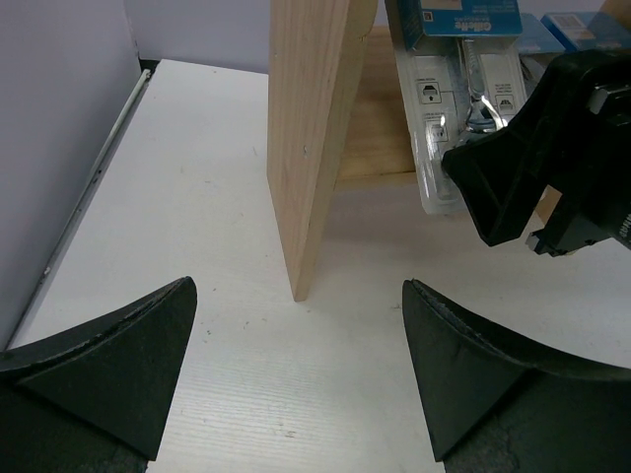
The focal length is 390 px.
In camera coordinates, the white table at (x=197, y=196) has a depth of 51.6 centimeters.
Seen from the camera, the spot at (x=291, y=298) lies at a depth of 45.5 centimeters.
The distance from the camera to the spot at (x=521, y=54) is 36.3 centimeters.
The difference in camera distance, the spot at (x=262, y=147) minus the spot at (x=288, y=296), is 12.1 centimeters.
